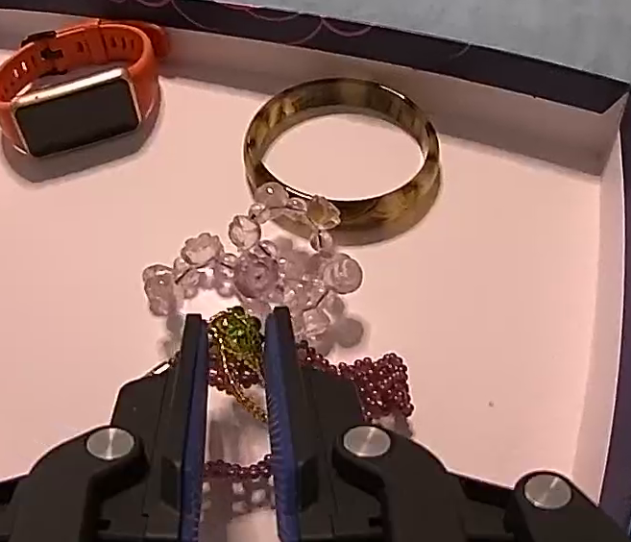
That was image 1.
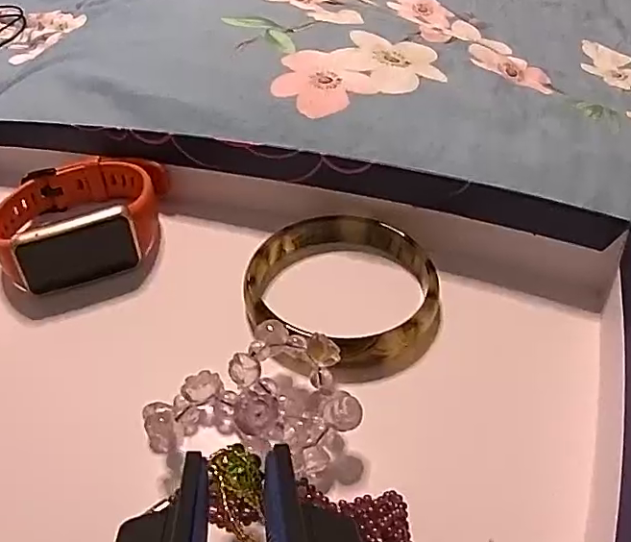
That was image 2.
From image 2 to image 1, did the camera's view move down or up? Down
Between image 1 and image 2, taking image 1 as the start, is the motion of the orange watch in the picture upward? No
